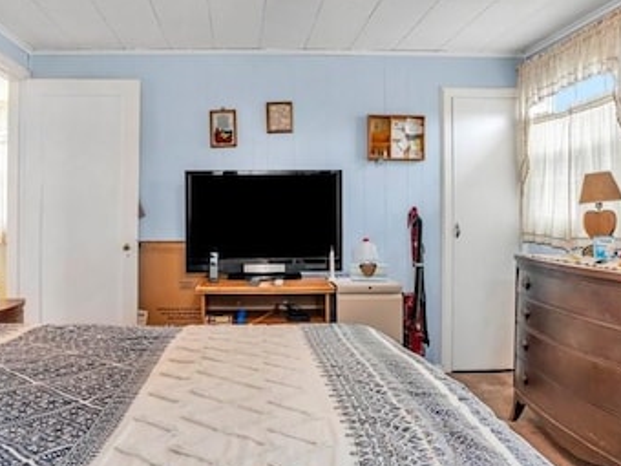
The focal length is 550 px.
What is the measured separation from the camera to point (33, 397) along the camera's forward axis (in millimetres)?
1189

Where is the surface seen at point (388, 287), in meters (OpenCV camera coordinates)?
(0.47, 0.34, 3.48)

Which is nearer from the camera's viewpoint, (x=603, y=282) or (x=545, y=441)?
(x=603, y=282)

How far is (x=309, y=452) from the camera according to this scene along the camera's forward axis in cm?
93

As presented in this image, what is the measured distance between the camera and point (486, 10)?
325cm

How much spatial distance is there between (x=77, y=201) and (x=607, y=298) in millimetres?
3074

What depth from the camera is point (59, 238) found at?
3.57 metres

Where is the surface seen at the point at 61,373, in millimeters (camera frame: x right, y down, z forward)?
(-664, 373, 1389)

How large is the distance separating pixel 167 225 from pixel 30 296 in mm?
1039

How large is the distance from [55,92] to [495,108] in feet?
10.1

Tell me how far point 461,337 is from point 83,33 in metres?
3.31

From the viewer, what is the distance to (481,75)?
4.11m

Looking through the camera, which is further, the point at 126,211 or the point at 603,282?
the point at 126,211

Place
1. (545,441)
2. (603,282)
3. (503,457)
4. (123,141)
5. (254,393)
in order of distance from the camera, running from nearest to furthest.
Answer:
(503,457), (254,393), (603,282), (545,441), (123,141)

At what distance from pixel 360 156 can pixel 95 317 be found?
2.16 meters

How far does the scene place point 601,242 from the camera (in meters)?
2.82

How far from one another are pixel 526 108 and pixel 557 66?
0.40 m

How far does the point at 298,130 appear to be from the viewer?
3.92 meters

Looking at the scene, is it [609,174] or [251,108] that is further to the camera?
[251,108]

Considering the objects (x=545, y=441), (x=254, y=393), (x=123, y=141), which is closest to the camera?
(x=254, y=393)

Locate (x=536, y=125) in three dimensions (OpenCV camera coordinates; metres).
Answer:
(1.48, -0.72, 3.86)

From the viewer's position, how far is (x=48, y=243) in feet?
11.7

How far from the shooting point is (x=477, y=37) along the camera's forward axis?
3.72 m
